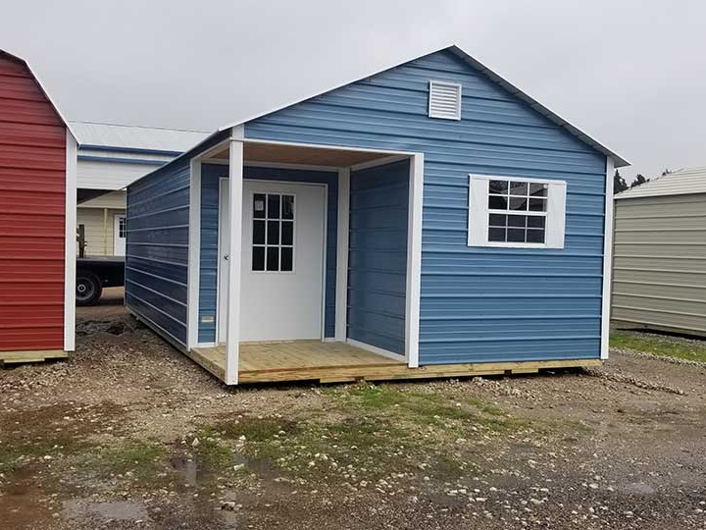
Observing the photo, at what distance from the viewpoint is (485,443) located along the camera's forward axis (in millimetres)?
5401

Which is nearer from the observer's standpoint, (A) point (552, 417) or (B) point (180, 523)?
(B) point (180, 523)

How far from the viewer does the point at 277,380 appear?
22.9 feet

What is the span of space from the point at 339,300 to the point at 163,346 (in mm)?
2340

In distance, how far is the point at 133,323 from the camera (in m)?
12.0

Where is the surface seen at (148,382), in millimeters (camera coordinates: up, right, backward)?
(-1120, -1954, -7375)

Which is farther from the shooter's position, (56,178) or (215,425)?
(56,178)

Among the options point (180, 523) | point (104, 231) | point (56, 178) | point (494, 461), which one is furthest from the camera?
point (104, 231)

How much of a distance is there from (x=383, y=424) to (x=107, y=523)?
2.54 meters

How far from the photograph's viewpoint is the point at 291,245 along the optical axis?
8828 mm

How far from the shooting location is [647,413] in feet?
21.5

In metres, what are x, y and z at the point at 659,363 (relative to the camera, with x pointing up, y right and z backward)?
(-1.23, 3.81, -9.41)

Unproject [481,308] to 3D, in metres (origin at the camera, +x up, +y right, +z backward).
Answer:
(-0.45, 1.32, -7.79)

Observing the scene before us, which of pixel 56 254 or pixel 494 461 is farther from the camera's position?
pixel 56 254

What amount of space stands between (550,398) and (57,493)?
14.6 ft

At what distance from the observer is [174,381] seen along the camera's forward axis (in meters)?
7.42

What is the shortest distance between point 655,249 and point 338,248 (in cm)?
656

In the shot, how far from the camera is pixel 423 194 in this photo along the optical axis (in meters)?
7.48

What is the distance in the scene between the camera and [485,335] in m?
7.81

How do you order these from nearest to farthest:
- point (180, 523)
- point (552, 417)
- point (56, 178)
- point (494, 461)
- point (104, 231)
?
point (180, 523) < point (494, 461) < point (552, 417) < point (56, 178) < point (104, 231)

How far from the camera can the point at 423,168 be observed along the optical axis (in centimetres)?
748

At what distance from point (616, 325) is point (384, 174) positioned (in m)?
7.40

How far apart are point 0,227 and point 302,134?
308cm
